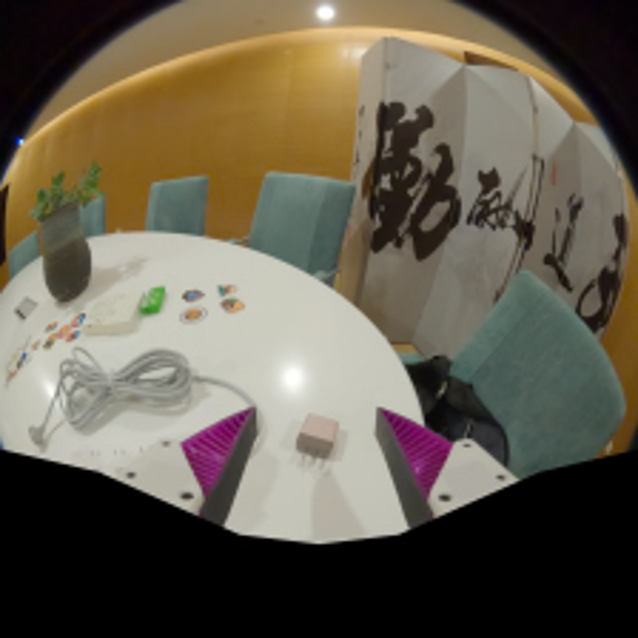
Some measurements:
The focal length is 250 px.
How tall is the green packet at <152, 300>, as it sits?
1 inch.
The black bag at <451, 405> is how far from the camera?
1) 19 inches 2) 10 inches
1
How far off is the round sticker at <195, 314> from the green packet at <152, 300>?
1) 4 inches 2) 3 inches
1
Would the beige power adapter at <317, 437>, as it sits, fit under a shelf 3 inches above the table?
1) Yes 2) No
1
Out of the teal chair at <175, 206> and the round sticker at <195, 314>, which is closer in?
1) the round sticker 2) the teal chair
1
